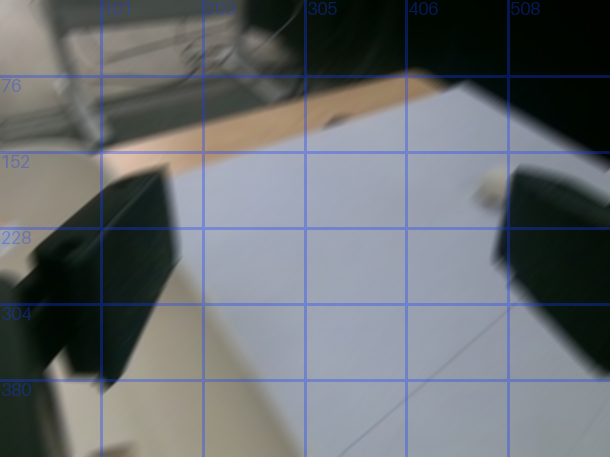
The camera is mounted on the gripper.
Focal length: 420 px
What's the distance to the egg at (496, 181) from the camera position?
17.4in
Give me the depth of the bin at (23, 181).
8.3in
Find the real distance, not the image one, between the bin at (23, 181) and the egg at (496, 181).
16.6in
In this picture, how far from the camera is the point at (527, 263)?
3.7in
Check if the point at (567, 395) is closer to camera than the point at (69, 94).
Yes
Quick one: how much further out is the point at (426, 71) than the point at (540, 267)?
58.4in
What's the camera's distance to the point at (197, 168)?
17.2in
